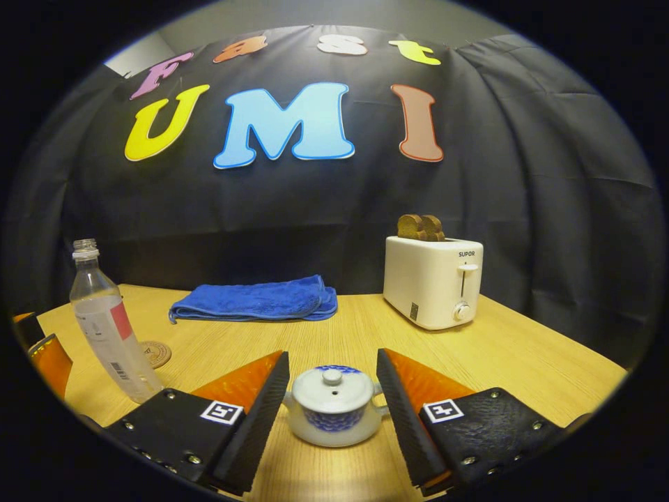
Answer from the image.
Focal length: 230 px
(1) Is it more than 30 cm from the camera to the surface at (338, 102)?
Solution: yes
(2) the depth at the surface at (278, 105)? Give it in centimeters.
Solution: 48.4 cm
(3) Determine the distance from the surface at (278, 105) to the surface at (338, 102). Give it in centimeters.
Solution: 16.8 cm
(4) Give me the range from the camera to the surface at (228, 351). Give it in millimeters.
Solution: 274 mm
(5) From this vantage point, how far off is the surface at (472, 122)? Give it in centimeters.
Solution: 52.5 cm
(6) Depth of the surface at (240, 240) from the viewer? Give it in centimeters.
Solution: 52.1 cm
